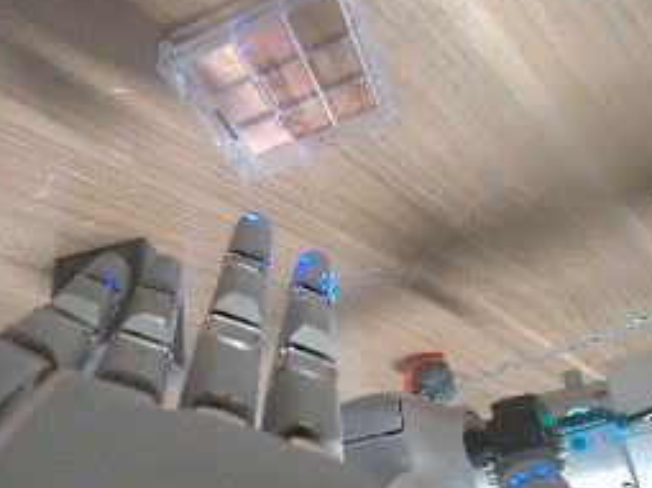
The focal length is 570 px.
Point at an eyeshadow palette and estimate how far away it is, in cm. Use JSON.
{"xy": [272, 60], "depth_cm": 20.8}
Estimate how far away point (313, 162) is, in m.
0.266
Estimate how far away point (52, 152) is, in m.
0.245
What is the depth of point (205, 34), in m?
0.199
